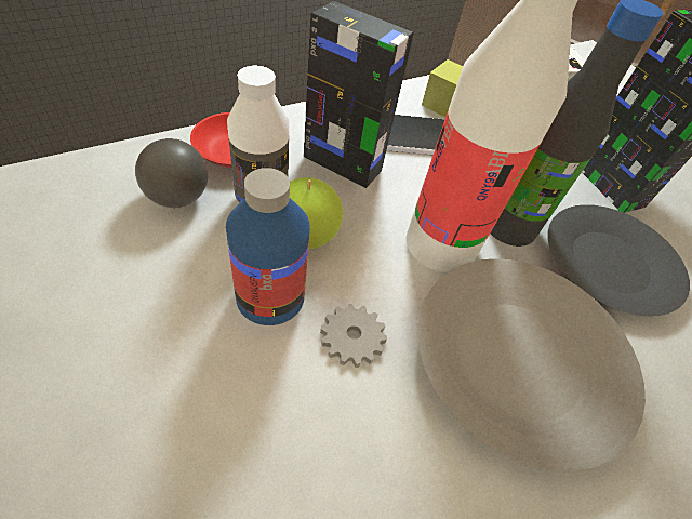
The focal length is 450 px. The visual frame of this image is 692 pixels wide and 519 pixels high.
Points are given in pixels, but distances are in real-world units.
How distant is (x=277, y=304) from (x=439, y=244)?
0.16m

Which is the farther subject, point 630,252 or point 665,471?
point 630,252

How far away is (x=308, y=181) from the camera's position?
397mm

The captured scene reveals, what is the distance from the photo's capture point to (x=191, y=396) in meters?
0.34

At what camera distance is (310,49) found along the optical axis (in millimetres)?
425

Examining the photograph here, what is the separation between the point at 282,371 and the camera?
36.4 cm

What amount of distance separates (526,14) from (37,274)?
0.43m

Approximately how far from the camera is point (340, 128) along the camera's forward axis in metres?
0.47

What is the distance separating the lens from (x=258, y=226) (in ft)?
1.00

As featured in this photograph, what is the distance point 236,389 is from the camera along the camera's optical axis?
35.0 centimetres

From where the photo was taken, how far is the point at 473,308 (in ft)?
1.37

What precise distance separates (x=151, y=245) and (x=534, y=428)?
0.37m

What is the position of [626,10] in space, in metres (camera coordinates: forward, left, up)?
(0.313, -0.196, 0.174)

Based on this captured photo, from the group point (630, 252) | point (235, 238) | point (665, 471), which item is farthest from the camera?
point (630, 252)

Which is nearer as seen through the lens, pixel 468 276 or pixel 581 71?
pixel 581 71

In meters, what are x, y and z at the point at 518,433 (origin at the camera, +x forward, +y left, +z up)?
(0.344, -0.132, -0.133)

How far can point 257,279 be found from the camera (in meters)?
0.33

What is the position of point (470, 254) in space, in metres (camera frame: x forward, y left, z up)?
(0.430, -0.120, 0.005)

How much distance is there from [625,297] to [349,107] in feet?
1.08

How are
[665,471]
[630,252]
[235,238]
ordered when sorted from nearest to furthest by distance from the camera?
[235,238] → [665,471] → [630,252]

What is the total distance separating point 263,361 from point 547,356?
0.25 metres

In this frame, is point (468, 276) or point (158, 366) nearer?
point (158, 366)

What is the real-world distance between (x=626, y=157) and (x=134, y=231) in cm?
53.7
